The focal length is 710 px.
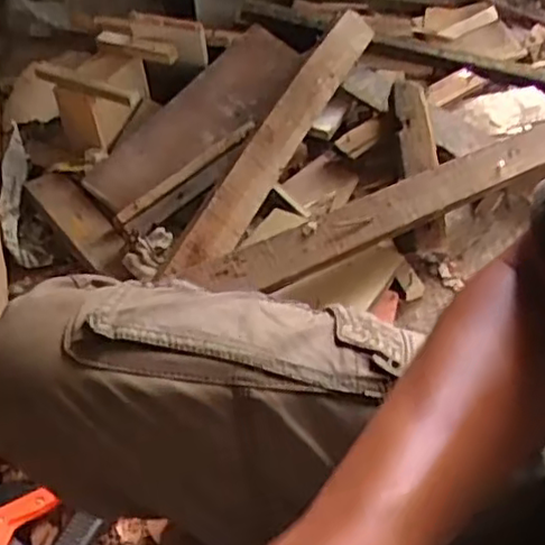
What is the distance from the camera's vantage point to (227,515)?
1.389 feet

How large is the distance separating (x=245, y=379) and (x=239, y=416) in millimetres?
21

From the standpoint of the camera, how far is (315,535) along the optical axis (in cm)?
27.7

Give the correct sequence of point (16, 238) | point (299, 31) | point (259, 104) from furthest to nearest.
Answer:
point (299, 31)
point (259, 104)
point (16, 238)

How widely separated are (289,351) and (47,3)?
109.9cm

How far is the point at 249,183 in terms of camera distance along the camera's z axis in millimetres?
979

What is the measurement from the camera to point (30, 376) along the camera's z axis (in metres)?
0.400

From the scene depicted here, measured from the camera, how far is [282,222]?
1032 mm

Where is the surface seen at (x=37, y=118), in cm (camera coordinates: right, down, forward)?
(-36.0, -23.7, 107.9)

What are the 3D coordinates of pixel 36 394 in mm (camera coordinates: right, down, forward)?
(-132, 68, 398)

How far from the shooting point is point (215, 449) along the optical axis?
40.6 cm

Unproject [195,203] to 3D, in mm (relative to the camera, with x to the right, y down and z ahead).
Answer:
(-106, -95, 979)

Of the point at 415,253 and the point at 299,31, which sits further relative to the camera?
the point at 299,31

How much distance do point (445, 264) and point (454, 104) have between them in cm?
31.9

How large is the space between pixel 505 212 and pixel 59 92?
26.99 inches

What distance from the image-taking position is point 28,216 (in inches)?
39.49

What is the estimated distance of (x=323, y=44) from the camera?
44.29 inches

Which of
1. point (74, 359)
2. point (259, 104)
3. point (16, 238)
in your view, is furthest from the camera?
point (259, 104)

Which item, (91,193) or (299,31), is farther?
(299,31)

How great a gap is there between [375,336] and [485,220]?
2.256 ft

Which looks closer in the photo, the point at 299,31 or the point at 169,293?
the point at 169,293

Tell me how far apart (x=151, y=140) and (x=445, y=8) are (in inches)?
25.76

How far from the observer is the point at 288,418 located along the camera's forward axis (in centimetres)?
41.7
